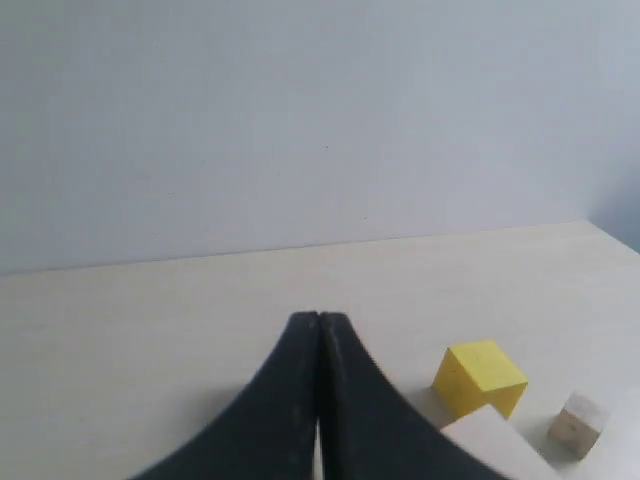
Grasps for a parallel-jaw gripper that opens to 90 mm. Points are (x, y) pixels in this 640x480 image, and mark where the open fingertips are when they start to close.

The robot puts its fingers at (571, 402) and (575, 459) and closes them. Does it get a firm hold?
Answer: Yes

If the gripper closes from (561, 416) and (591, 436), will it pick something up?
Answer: No

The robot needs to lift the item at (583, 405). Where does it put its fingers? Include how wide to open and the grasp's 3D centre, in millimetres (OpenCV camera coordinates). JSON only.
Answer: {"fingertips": [[547, 409], [603, 449]], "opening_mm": 61, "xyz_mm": [270, 222, 522]}

